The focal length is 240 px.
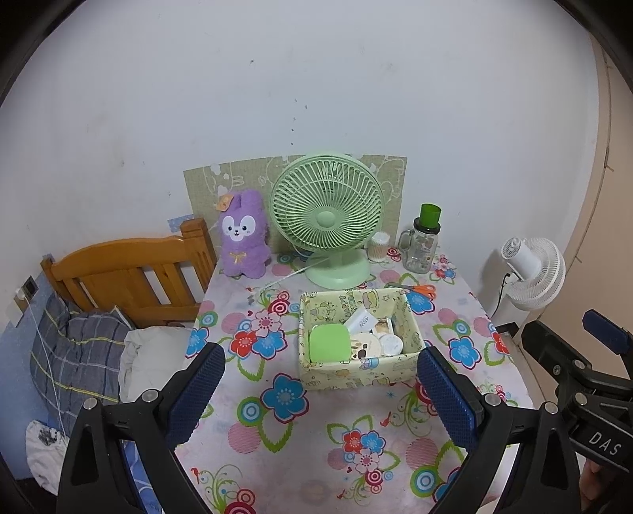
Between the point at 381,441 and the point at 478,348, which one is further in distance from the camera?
the point at 478,348

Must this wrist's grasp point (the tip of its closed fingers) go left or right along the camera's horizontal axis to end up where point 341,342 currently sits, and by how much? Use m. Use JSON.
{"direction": "right", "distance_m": 0.040}

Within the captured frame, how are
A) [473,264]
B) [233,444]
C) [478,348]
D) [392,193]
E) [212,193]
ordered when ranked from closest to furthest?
[233,444] → [478,348] → [212,193] → [392,193] → [473,264]

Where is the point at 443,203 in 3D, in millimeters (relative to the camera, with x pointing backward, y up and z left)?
(-676, 232, -393)

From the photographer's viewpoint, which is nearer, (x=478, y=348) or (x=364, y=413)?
(x=364, y=413)

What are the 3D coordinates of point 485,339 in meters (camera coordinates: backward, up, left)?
(-0.460, -0.147, -0.390)

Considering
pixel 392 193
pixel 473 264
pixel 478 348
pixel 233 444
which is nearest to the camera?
pixel 233 444

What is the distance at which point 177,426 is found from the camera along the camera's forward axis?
2.42 inches

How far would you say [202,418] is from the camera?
347 mm

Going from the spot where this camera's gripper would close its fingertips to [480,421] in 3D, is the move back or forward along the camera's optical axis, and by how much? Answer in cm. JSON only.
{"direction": "back", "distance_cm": 7.3}

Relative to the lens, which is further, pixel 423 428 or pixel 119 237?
pixel 119 237

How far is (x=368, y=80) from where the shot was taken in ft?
1.44

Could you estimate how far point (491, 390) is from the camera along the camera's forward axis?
0.36m

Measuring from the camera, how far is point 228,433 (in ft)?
1.09

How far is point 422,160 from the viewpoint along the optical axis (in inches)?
23.02

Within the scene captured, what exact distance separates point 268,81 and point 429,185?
20.75 inches

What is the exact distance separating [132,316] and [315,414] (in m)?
0.91

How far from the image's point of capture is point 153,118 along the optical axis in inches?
16.60

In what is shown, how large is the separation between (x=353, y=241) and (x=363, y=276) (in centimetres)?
17.1

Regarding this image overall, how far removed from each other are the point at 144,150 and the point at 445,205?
36.02 inches

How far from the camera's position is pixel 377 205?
0.44 m

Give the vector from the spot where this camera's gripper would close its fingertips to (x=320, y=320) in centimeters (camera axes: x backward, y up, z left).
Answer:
(-36.0, -5.4, -0.3)

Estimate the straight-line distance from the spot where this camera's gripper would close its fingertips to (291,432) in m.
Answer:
0.31

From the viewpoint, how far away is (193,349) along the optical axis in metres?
0.47

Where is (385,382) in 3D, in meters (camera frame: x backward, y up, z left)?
(-0.393, -0.189, -0.118)

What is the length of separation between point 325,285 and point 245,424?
15.00 inches

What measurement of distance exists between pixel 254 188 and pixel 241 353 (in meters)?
0.42
